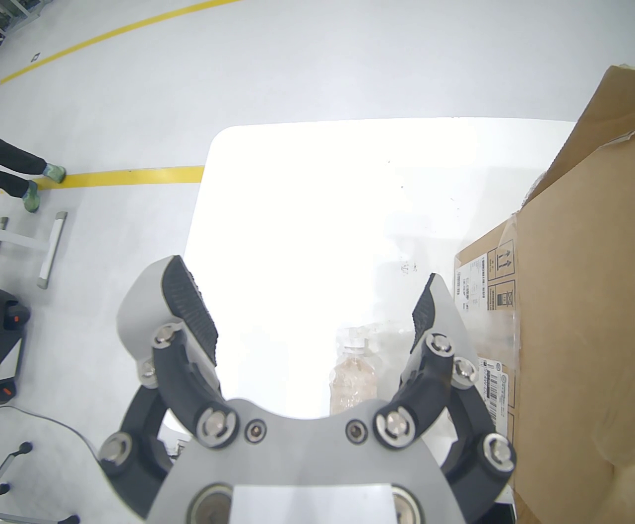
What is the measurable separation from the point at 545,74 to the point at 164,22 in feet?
8.58

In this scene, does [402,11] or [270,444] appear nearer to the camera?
[270,444]

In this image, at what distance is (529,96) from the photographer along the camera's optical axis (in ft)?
3.44

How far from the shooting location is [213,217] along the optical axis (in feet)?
1.51

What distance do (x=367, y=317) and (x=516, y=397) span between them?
20.9 centimetres

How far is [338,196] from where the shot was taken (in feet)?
1.40

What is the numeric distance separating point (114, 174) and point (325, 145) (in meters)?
1.56

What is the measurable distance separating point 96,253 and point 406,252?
1630 mm

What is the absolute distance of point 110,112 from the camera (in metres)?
1.54

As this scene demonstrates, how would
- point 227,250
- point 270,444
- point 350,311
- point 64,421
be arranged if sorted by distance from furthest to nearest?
point 64,421 → point 227,250 → point 350,311 → point 270,444

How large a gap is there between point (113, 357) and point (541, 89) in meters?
2.51

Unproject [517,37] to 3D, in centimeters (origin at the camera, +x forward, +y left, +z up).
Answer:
(113.7, -114.7, 125.4)

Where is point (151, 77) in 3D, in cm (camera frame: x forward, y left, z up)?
(154.8, 110.5, 130.6)

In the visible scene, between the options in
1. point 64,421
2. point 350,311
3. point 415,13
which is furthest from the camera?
point 415,13

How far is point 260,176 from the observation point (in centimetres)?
46.5

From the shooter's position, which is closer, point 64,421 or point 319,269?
point 319,269

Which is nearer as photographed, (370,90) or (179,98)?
(370,90)

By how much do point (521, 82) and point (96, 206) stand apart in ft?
7.94

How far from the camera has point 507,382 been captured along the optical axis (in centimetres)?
18.8

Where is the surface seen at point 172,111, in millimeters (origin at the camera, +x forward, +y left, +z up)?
(1423, 859, 956)

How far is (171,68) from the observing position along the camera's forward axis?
5.018ft

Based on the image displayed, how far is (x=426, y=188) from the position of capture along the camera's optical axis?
404 mm

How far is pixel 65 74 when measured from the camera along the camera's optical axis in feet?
5.92
